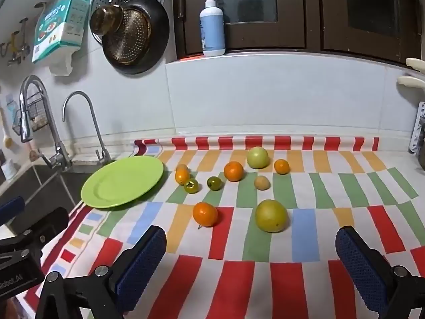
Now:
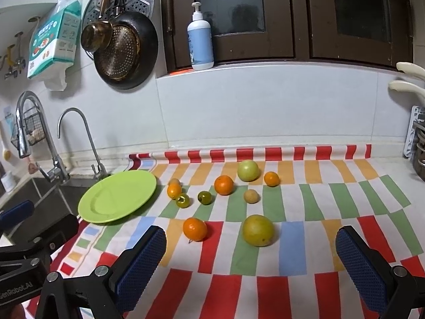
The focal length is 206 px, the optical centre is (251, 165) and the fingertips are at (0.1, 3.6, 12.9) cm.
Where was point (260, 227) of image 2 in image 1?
[274, 211]
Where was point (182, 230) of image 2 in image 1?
[192, 215]
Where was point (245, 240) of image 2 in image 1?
[257, 225]
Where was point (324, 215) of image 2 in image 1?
[335, 203]
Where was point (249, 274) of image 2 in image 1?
[261, 260]
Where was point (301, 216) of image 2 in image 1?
[312, 203]
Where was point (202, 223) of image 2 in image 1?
[213, 208]
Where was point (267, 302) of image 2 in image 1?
[281, 289]
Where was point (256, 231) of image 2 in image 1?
[270, 216]
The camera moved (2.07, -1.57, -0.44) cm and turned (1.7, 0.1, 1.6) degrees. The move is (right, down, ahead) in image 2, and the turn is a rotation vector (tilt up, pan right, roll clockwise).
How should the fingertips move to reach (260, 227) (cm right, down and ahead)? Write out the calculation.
Match in image 1: (274, 211)
Lens distortion: small
With the camera's turn undone = (274, 211) rotated by (-1.7, -0.1, -1.6) degrees = (275, 217)
Disparity in x = 275 − 260 = 15 px
Pixels from centre = 275 − 251 = 24 px
Depth = (focal length × move right − pixels from centre × move ahead) ÷ disparity = (206 × 2.07 − 24 × (-0.44)) ÷ 15 = (426.42 − (-10.56)) ÷ 15 = 436.98 ÷ 15 = 29.1 cm
Right of the camera ≈ 1.4 cm
Down from the camera ≈ 9.0 cm
From the fingertips = (right, down, depth) − fingertips = (1.4, 9.0, 29.1) − (0.1, 3.6, 12.9) = (1.3, 5.4, 16.2) cm
Between the fingers? no
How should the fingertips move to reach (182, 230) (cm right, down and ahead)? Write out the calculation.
Match in image 1: (192, 215)
Lens distortion: too large to triangulate
Depth by eye ≈ 31.3 cm
Right of the camera ≈ -11.2 cm
Down from the camera ≈ 10.6 cm
From the fingertips = (right, down, depth) − fingertips = (-11.2, 10.6, 31.3) − (0.1, 3.6, 12.9) = (-11.3, 7.0, 18.4) cm
Between the fingers? no
